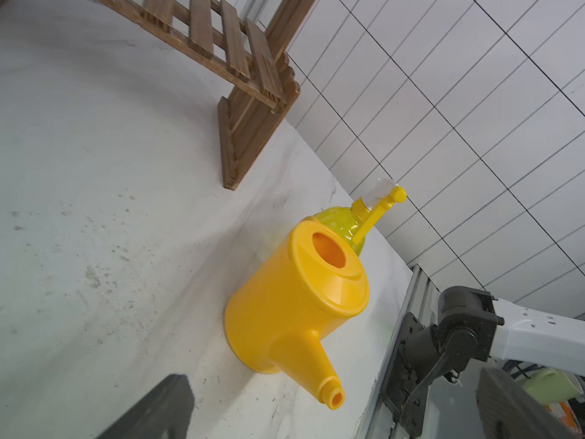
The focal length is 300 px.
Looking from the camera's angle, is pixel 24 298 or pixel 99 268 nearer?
pixel 24 298

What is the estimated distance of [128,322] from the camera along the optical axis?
255 mm

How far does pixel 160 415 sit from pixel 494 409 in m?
0.09

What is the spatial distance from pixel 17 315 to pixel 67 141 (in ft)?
0.56

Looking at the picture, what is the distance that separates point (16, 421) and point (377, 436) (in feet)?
1.06

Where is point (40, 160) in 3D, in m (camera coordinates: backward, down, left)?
(-0.290, -0.049, 0.223)

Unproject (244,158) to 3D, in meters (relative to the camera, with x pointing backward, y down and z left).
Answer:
(-0.412, -0.078, 0.062)

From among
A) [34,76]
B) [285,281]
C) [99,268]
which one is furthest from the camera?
[34,76]

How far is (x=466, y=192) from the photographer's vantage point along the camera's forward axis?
0.61 m

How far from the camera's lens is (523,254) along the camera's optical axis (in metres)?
0.58

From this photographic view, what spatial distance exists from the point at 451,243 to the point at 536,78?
343mm

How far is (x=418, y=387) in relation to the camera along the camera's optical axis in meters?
0.39

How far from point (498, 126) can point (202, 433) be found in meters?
0.66

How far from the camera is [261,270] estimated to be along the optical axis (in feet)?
0.93

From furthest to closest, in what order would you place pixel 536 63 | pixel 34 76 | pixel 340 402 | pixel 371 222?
1. pixel 536 63
2. pixel 34 76
3. pixel 371 222
4. pixel 340 402

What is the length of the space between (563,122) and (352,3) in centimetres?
47.7

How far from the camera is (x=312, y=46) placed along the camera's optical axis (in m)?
0.69

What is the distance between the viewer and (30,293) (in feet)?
0.75

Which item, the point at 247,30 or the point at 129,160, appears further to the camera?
the point at 247,30

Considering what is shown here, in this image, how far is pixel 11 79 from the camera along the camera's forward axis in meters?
0.32

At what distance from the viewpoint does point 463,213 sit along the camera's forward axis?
623mm

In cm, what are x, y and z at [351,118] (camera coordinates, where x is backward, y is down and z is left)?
(-69.1, -22.5, -14.5)
